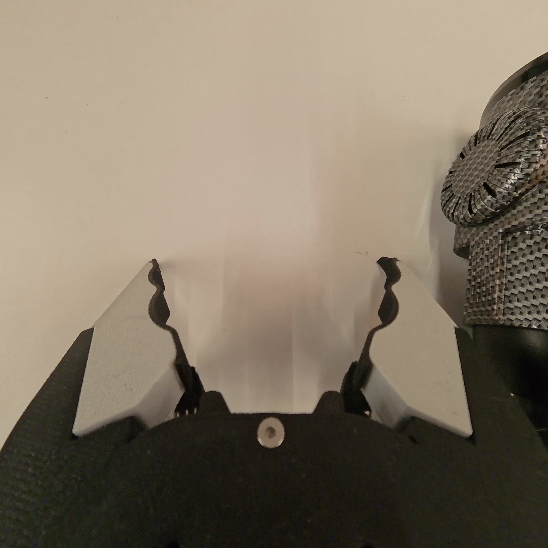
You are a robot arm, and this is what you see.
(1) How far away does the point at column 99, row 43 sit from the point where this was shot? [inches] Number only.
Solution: 6.9
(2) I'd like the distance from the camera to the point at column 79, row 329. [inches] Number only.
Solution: 5.5
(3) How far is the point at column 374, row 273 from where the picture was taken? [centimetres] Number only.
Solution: 14.3
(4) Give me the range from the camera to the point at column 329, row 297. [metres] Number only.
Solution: 0.141
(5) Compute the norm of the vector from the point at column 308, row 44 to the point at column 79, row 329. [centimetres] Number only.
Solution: 25.3
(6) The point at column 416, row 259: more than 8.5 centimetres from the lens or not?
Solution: yes
